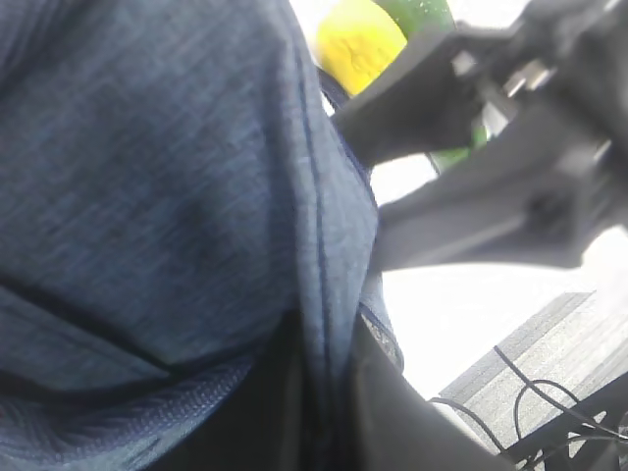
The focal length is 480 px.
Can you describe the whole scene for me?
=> A large piece of dark blue fabric fills much of the view, with blurry dark gripper fingers reaching in beside it. Behind them is a bright white surface with something yellow and something green near the top. At the lower right there are thin dark cables and a grey, wood-grained surface.
Give me the direct distance from the lemon at [358, 34] to the surface at [595, 293]. Use centimeters. Format: JSON
=> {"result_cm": 185}
Please tell me the depth of the lemon at [358, 34] as seen from the camera. Use centimeters. Format: JSON
=> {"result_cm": 30}
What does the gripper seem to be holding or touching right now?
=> Dark blue fabric
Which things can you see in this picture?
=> Blue fabric, dark gripper fingers, a yellow object, green objects, a white surface, dark cables, a grey wood-grained surface
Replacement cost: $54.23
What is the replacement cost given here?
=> The replacement cost is $54.23.
